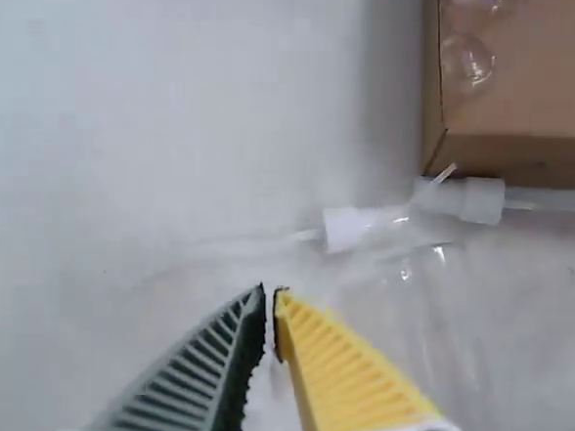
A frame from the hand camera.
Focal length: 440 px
Report the depth value at the spot at pixel <293, 111>.
A: 0.251 m B: 0.134 m
Answer: A
Report the depth value at the spot at pixel <210, 334>.
A: 0.039 m B: 0.064 m C: 0.107 m D: 0.023 m
Answer: C
Report the depth value at the spot at pixel <204, 18>.
A: 0.280 m B: 0.187 m
Answer: A
Report the depth value at the spot at pixel <203, 125>.
A: 0.106 m B: 0.257 m C: 0.165 m D: 0.068 m
Answer: B
Report the depth value at the spot at pixel <53, 76>.
A: 0.135 m B: 0.283 m C: 0.065 m D: 0.591 m
Answer: B
Report the depth value at the spot at pixel <49, 322>.
A: 0.235 m B: 0.150 m
Answer: A
Can you estimate how far the spot at pixel <49, 322> is from the spot at pixel <293, 111>?
A: 0.119 m B: 0.173 m
Answer: B
At what distance from the camera does the spot at pixel <371, 11> appear?
A: 0.264 m B: 0.111 m C: 0.171 m
Answer: A
